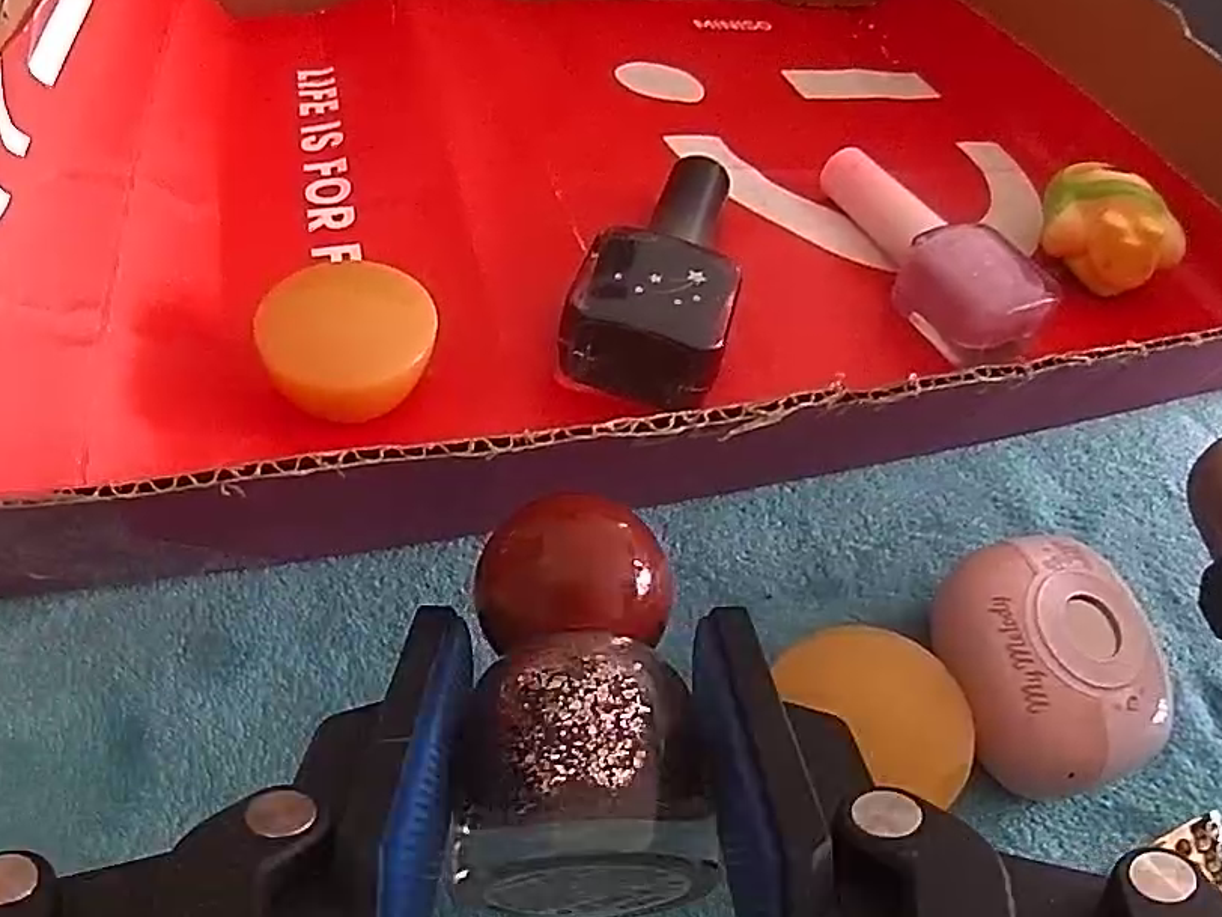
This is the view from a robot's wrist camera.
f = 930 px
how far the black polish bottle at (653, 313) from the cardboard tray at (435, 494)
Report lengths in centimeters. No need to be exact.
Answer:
Roughly 6cm in a straight line.
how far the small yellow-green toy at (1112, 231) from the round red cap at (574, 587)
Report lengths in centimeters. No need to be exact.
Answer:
Roughly 20cm in a straight line.
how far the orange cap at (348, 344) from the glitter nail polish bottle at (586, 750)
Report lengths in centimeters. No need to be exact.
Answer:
Roughly 11cm in a straight line.
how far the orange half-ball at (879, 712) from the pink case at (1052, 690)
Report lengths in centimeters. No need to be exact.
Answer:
Roughly 3cm in a straight line.
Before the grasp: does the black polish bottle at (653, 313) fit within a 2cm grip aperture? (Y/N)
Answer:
N
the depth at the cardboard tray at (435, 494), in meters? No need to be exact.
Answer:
It's about 0.15m away.
